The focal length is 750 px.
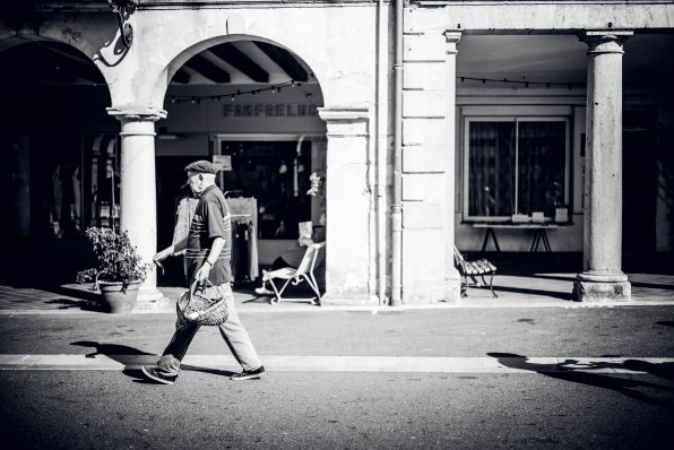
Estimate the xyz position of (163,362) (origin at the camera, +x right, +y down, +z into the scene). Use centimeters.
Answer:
(-159, 125, 681)

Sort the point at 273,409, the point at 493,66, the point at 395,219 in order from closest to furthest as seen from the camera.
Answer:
the point at 273,409 → the point at 395,219 → the point at 493,66

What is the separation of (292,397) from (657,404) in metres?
2.99

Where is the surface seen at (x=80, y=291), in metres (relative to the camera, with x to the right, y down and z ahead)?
(-4.35, 1.12, 12.66)

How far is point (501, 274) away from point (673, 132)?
251 inches

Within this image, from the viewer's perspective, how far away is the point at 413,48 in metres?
10.7

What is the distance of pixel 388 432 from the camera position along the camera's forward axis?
5.45m

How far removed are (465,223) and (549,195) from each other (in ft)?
7.10

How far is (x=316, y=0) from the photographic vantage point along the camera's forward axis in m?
10.7

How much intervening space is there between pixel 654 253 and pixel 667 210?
107 cm

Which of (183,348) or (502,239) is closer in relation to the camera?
(183,348)

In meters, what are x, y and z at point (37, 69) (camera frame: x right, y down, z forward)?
(-6.25, -3.25, 15.57)

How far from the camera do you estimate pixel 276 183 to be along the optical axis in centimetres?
1678

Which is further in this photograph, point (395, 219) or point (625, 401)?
point (395, 219)

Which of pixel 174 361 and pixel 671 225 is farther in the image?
pixel 671 225

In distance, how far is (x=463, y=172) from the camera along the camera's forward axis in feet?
59.0

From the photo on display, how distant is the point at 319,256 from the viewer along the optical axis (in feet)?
37.6

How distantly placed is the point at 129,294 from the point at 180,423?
5280mm

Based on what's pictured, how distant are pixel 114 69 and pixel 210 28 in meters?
1.56

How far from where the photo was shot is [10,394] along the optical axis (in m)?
6.45

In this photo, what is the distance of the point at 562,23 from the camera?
1073cm

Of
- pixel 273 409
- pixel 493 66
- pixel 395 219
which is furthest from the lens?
pixel 493 66

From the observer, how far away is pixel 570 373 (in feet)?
23.2
